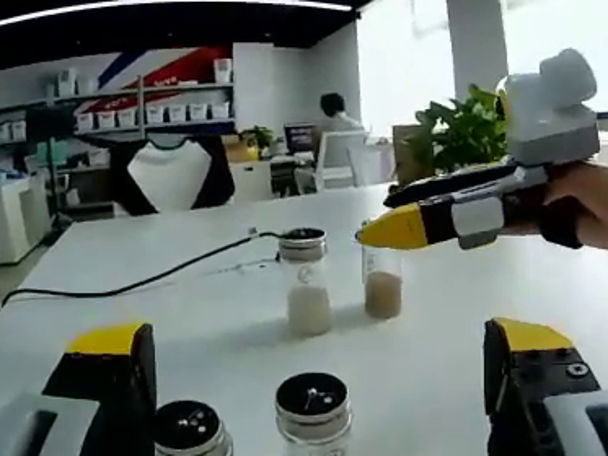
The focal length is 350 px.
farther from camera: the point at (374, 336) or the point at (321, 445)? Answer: the point at (374, 336)
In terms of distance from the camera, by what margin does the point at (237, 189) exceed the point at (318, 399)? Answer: approx. 2.681 metres
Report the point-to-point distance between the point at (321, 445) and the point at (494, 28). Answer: approx. 2.960 metres
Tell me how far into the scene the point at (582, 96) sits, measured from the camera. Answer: approx. 0.154 metres
